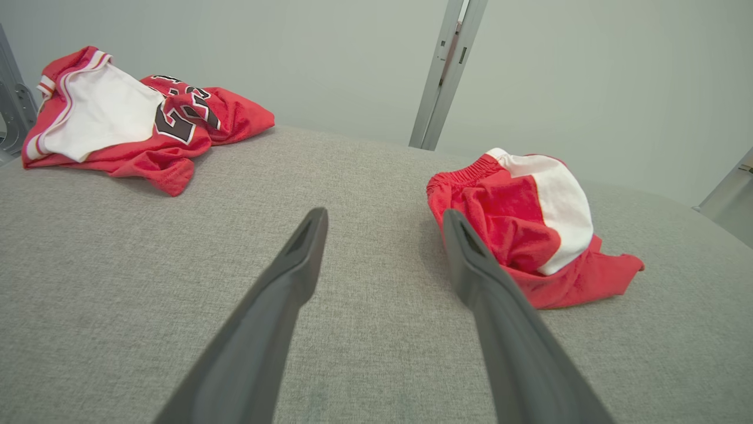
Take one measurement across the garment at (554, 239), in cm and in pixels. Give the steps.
True size ≈ 17.2 cm
Edges: (467, 166), (620, 294)
Apparent size = √((620 - 467)² + (294 - 166)²) = 199 px
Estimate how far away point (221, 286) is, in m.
0.192
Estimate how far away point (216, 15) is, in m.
0.592
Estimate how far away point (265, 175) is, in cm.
29.8
